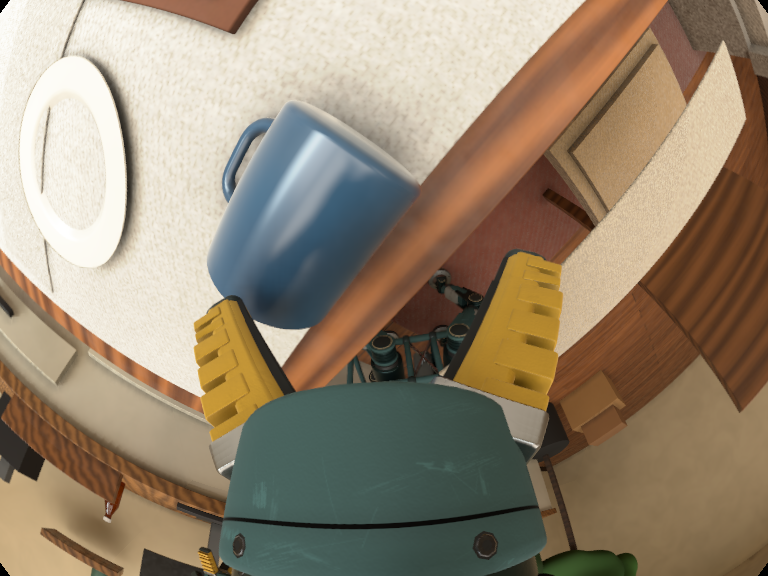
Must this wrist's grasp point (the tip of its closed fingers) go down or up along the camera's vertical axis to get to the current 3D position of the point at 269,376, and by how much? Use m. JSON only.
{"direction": "down", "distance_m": 0.019}

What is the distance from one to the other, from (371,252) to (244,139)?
116 mm

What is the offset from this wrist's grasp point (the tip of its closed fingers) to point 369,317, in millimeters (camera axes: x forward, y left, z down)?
(141, 9, 21)

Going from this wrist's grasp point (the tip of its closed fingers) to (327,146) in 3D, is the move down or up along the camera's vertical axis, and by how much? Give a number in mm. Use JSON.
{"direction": "up", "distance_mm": 60}

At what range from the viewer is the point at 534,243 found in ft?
3.542

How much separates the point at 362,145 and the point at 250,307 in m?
0.095

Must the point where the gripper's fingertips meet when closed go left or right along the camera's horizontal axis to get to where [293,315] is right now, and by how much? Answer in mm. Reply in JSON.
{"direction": "left", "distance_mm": 43}

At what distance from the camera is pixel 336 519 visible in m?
0.027

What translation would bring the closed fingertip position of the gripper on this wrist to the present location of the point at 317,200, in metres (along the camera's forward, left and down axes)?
(-0.010, 0.022, -0.041)

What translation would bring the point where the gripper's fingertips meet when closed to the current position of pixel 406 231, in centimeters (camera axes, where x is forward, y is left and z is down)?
(9.3, -2.2, -4.9)

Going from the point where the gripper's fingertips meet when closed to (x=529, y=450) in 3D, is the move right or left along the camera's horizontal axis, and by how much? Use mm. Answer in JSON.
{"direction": "right", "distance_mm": 33}

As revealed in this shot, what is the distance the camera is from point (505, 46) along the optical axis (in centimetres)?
12.4

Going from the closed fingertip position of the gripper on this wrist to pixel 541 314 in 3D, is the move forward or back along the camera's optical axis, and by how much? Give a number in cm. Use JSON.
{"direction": "back", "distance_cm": 4.0}

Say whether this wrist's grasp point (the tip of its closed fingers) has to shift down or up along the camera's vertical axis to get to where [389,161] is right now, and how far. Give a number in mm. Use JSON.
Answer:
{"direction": "up", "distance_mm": 68}

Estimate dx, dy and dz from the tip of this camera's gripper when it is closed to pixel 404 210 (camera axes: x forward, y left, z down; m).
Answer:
(0.015, -0.015, -0.044)

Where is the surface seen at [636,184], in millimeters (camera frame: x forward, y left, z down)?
(168, -221, -91)

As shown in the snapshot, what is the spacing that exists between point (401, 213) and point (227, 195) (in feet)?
0.408

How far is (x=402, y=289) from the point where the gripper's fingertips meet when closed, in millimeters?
126

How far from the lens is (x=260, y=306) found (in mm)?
134

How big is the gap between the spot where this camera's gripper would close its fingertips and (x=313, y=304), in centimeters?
4.2
